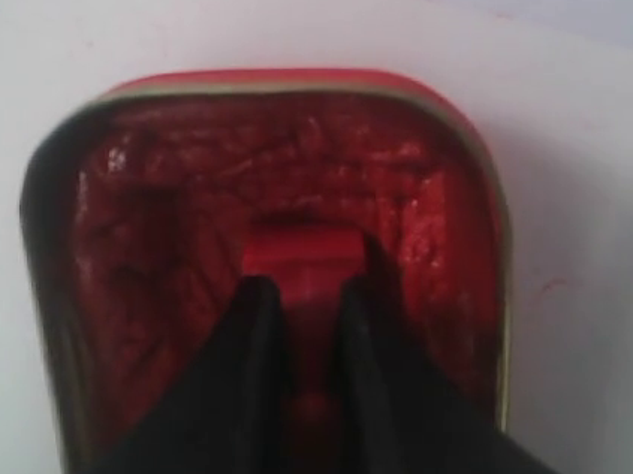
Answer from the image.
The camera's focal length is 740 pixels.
Depth check: is the spot at x=584, y=471 in front of the oval red-filled ink tin at x=126, y=222 from the camera's point of view?
A: No
B: Yes
Answer: A
Estimate depth: the red stamp at x=300, y=259.
A: 19.9 cm
B: 11.7 cm
C: 6.9 cm
Answer: B
Range to the spot at x=283, y=196?
A: 12.6 cm
B: 19.7 cm
Answer: A
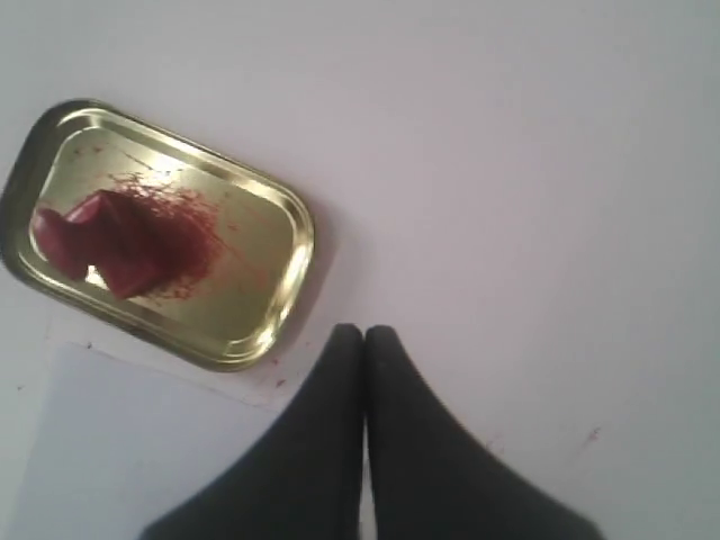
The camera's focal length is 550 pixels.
Estimate depth: the paper at x=135, y=450.
A: 11.9 cm
B: 3.0 cm
C: 23.7 cm
D: 5.9 cm
Answer: C
Range to the stamp at x=99, y=242?
A: 22.4 cm
B: 10.2 cm
C: 49.3 cm
Answer: A
